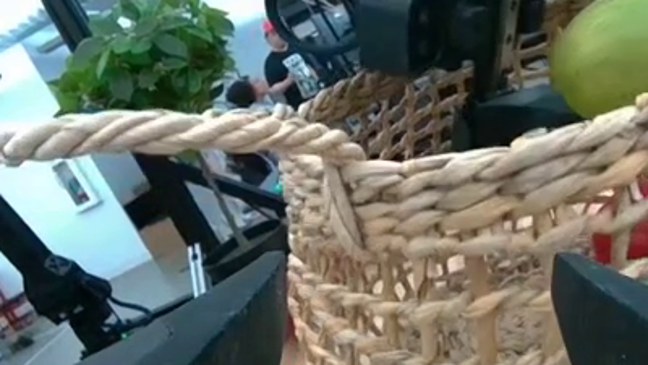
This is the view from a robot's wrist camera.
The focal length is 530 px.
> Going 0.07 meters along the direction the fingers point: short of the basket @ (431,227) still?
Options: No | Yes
No
